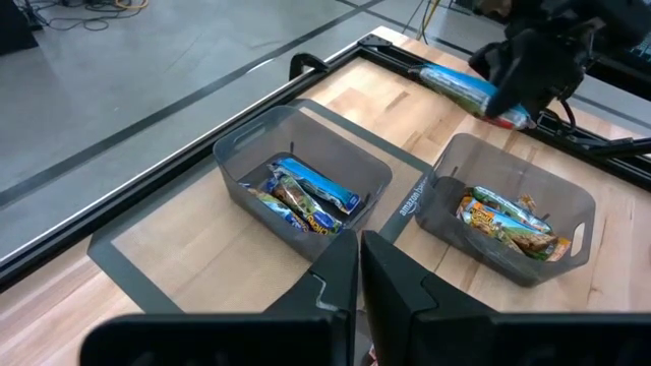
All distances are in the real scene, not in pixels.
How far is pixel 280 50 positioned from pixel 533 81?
2.34 meters

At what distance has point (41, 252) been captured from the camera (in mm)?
360

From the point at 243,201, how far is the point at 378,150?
0.794ft

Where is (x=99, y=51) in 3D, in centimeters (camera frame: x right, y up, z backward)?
(-151.3, 88.9, -215.1)

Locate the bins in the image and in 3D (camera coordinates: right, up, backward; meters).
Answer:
(509, 208), at (0.246, -0.031, -0.445)

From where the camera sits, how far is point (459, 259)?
43.2 centimetres

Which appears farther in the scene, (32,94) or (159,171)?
(32,94)

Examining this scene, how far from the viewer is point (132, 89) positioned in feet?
6.32

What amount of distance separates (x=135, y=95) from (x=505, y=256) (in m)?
2.10

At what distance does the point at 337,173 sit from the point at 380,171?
0.265ft

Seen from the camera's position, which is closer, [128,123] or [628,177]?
[628,177]

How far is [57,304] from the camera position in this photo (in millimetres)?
340

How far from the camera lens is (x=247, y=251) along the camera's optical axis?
0.41 meters

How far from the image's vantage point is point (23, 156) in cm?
152.5

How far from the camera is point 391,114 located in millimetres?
619

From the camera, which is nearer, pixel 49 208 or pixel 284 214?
pixel 284 214

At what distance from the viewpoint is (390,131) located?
585 millimetres

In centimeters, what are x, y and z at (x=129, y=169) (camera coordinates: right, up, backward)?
(-93.4, 7.8, -153.8)
